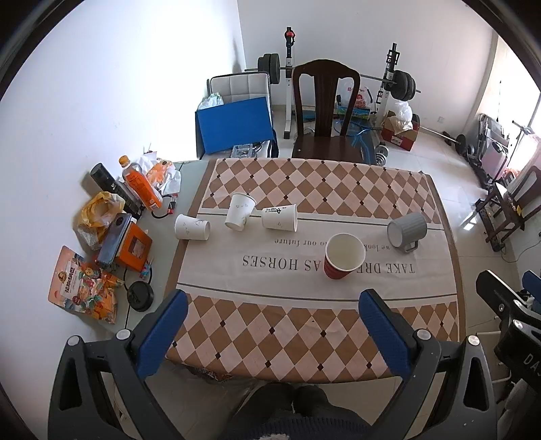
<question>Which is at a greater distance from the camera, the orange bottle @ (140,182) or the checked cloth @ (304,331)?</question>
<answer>orange bottle</answer>
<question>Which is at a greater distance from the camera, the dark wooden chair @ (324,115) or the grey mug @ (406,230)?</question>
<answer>dark wooden chair</answer>
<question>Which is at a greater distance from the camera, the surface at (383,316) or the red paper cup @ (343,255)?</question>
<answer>red paper cup @ (343,255)</answer>
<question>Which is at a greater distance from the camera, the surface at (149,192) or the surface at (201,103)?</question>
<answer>surface at (201,103)</answer>
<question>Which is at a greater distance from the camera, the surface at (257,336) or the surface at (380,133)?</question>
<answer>surface at (380,133)</answer>
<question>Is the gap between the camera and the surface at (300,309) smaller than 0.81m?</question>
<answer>Yes.</answer>
